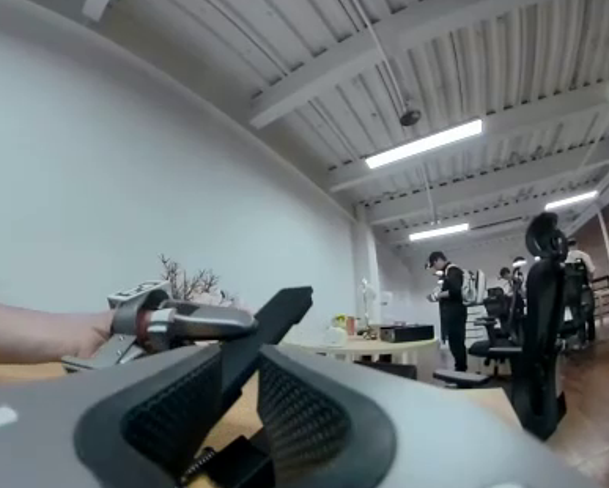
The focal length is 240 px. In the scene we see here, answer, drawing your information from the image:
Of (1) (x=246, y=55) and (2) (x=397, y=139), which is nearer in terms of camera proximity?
(1) (x=246, y=55)

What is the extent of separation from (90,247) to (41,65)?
1.251 m

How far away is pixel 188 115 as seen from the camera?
1646mm

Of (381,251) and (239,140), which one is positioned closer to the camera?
(239,140)

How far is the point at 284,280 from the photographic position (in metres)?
2.499

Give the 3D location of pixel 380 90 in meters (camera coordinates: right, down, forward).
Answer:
(0.867, -1.578, 2.274)

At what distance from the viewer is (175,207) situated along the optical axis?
1.487 metres

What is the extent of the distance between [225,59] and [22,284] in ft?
7.583

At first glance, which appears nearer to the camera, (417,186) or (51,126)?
(51,126)

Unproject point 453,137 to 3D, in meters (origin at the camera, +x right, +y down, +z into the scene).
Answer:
(1.480, -0.973, 2.101)

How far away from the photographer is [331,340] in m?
1.246

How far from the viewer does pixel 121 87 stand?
114.0 cm

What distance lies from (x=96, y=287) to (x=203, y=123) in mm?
1579

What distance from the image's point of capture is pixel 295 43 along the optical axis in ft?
5.534

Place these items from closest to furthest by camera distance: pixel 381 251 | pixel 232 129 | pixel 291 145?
pixel 232 129, pixel 291 145, pixel 381 251

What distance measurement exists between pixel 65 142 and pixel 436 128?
3.772m

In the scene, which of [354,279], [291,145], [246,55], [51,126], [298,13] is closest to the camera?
[51,126]

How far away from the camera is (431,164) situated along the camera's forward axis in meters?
3.610

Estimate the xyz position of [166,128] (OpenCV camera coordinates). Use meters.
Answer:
(-1.005, -0.883, 1.453)

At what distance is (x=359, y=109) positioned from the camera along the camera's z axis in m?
2.524

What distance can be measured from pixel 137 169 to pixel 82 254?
664 millimetres

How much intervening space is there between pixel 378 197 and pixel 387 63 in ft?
10.634

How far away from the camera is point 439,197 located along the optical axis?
421.3 centimetres
